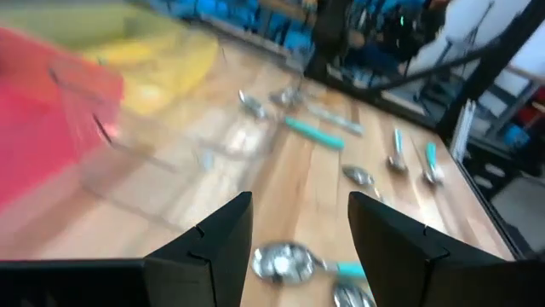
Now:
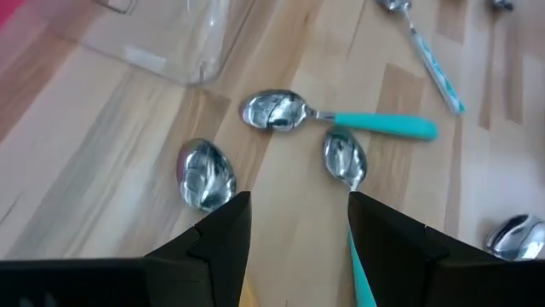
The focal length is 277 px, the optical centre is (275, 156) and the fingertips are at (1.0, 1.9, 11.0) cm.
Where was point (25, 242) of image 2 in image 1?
out of view
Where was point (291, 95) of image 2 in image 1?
[295, 247]
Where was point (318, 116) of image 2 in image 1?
[323, 267]
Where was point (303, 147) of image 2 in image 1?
[315, 299]
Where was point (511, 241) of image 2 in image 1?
out of view
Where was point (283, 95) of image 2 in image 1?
[290, 247]
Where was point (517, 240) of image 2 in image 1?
out of view
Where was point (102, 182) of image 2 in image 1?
out of view
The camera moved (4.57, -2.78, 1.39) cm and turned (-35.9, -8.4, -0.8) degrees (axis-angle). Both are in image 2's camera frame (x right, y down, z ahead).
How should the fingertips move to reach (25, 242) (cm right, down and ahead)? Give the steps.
In image 1: out of view, so can't triangulate
Estimated depth ≈ 17.5 cm
Right of the camera ≈ -16.0 cm
Down from the camera ≈ 5.5 cm
From the fingertips = (right, down, depth) - fingertips = (-16.0, 5.5, 17.5) - (1.0, 1.9, 11.0) = (-17.0, 3.6, 6.5) cm
Between the fingers? no
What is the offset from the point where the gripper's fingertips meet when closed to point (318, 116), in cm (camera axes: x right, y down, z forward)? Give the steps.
In image 1: (323, 267)
Lens distortion: small
Corrected for the turn = (323, 267) rotated by (35.9, 8.4, 0.8) degrees = (364, 88)
Shift in x = 364 - 318 = 46 px
Pixels from centre = 364 - 275 = 89 px
Depth = (focal length × move right - pixels from centre × move ahead) / shift = (277 × 4.57 - 89 × 1.39) / 46 = (1265.89 - 123.71) / 46 = 1142.18 / 46 = 24.8 cm
Right of the camera = (x - centre x) × depth / focal length = (318 - 275) × 24.8 / 277 = 3.8 cm
Down from the camera = (y - centre y) × depth / focal length = (116 - 156) × 24.8 / 277 = -3.6 cm
From the fingertips = (right, down, depth) - fingertips = (3.8, -3.6, 24.8) - (1.0, 1.9, 11.0) = (2.8, -5.5, 13.8) cm
Between the fingers? no
